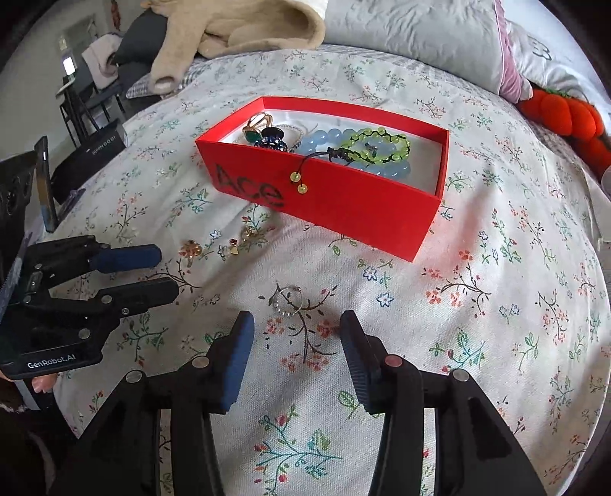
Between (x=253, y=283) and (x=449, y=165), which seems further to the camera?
(x=449, y=165)

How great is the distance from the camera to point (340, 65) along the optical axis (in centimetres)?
35.2

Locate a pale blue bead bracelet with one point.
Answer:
(325, 139)

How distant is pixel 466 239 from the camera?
148 millimetres

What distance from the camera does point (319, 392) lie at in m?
0.10

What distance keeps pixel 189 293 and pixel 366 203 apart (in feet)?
0.43

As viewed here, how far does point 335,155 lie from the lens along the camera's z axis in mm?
135

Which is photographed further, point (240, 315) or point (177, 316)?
point (177, 316)

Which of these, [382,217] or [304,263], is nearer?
[382,217]

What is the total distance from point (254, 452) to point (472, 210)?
0.24 meters

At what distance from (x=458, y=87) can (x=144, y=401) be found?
56.5cm

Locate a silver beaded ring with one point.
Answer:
[288,301]

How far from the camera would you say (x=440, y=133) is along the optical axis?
13.8 cm

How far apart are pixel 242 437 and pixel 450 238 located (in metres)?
0.19

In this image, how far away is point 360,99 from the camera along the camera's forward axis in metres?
0.33

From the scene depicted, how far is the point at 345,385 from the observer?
106mm

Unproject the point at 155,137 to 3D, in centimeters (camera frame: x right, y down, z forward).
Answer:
(-22.7, -19.2, 28.6)

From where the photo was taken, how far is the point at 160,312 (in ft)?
0.46

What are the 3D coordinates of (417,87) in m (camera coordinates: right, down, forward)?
(0.214, -0.307, 0.301)
